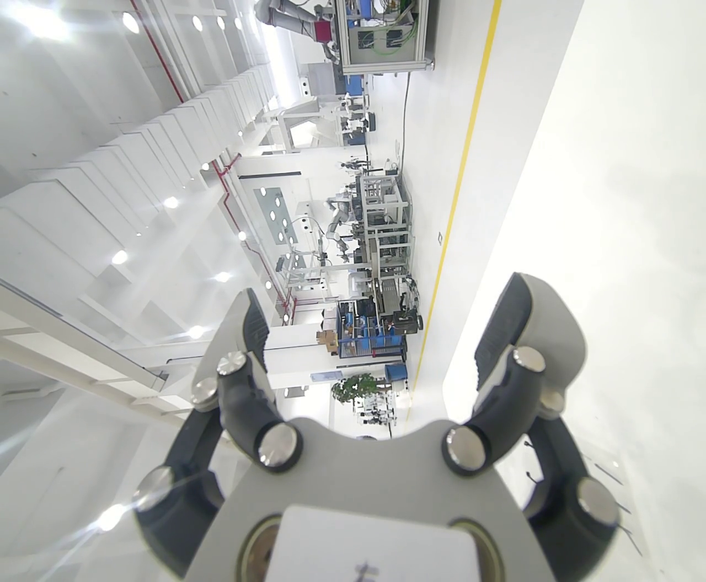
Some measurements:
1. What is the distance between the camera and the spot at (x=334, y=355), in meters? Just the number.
5.998
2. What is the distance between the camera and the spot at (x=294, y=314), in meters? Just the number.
7.347
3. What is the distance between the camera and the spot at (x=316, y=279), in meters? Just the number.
4.979
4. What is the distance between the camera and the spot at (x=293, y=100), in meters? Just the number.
6.727
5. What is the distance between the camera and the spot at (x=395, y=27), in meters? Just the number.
2.338
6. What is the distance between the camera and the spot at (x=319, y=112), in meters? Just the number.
6.544
